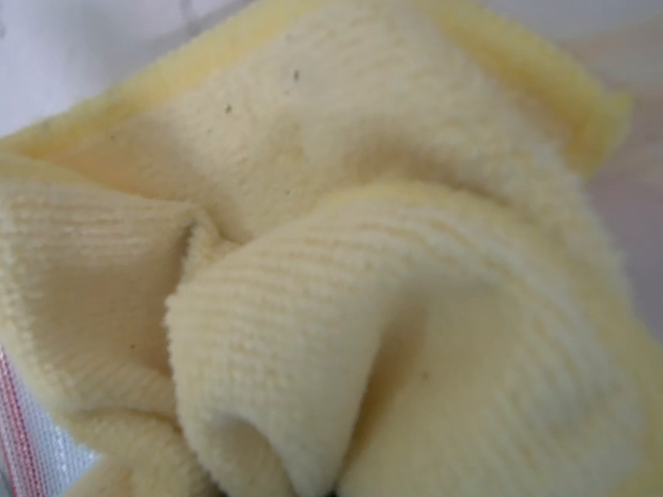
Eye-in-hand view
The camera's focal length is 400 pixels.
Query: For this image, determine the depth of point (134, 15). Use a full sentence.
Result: The image puts point (134, 15) at a depth of 3.0 inches.
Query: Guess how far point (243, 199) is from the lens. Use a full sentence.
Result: Point (243, 199) appears at a camera distance of 2.8 inches.
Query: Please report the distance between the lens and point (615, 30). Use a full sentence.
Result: The scene depth at point (615, 30) is 2.5 inches.
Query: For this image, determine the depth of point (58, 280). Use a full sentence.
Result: Looking through the camera, point (58, 280) is about 2.3 inches away.
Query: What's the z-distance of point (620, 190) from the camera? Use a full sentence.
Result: Point (620, 190) sits 2.8 inches from the camera.
